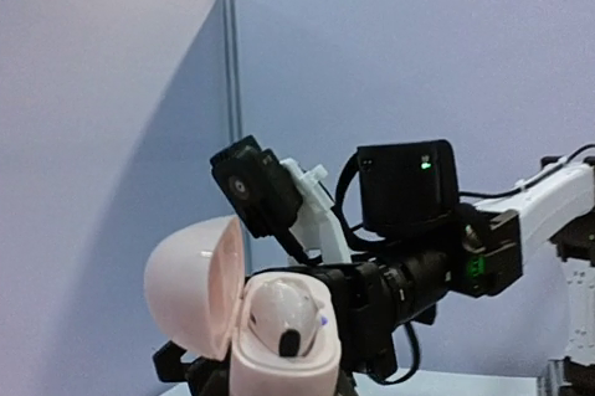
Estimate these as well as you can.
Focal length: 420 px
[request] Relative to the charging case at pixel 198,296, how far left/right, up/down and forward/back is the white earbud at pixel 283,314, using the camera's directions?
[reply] 15 mm to the right, 2 mm down, 4 mm back
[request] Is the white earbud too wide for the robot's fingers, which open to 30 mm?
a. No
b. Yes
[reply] a. No
